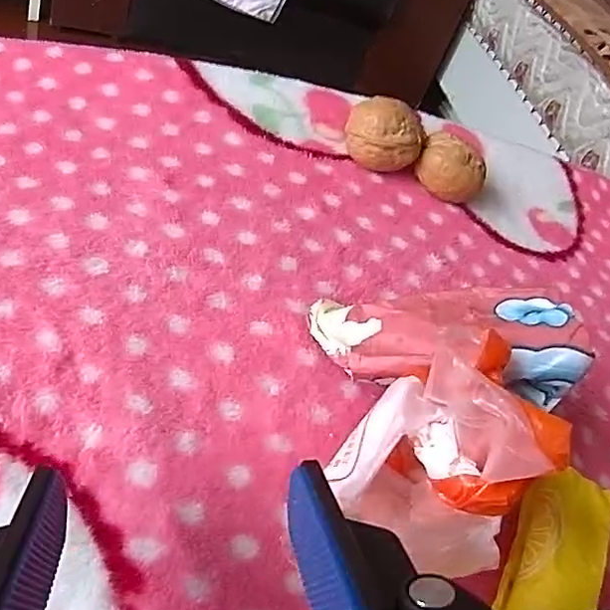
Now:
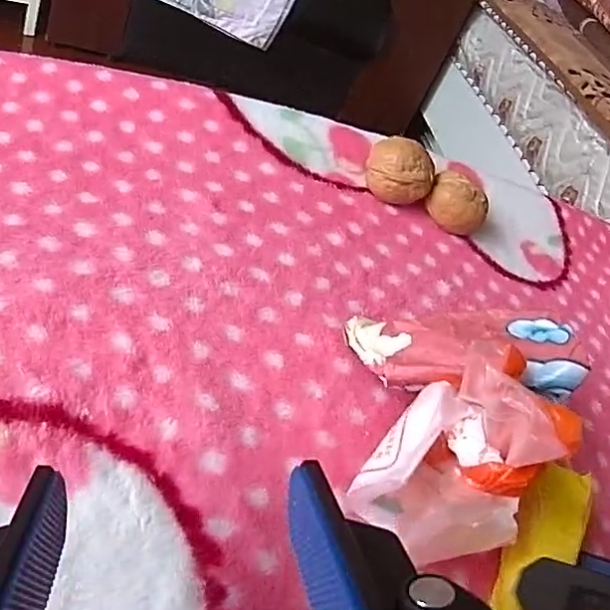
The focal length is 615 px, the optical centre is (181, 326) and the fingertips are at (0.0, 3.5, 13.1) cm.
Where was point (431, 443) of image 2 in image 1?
[389, 452]
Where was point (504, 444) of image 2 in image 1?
[480, 453]
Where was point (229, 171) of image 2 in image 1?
[188, 144]
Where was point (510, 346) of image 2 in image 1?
[491, 334]
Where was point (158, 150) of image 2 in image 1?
[110, 126]
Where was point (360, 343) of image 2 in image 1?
[323, 331]
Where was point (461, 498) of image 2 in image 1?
[428, 517]
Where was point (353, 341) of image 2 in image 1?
[315, 329]
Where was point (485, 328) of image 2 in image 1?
[468, 310]
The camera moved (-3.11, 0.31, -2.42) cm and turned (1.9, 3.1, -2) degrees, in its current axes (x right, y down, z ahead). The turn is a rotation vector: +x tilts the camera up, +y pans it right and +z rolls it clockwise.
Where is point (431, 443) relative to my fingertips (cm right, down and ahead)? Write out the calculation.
Same point in image 1: (389, 452)
Lens distortion: too large to triangulate
Estimated depth ≈ 16.9 cm
Right of the camera ≈ 7.4 cm
Down from the camera ≈ 3.5 cm
From the fingertips = (right, down, depth) - fingertips = (7.4, 3.5, 16.9) - (0.0, 3.5, 13.1) = (7.4, 0.0, 3.8) cm
Between the fingers? no
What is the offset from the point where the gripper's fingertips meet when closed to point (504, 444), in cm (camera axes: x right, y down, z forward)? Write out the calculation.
Same point in image 1: (480, 453)
Lens distortion: too large to triangulate
Estimated depth ≈ 15.8 cm
Right of the camera ≈ 9.3 cm
Down from the camera ≈ 3.4 cm
From the fingertips = (right, down, depth) - fingertips = (9.3, 3.4, 15.8) - (0.0, 3.5, 13.1) = (9.3, -0.1, 2.7) cm
Between the fingers? no
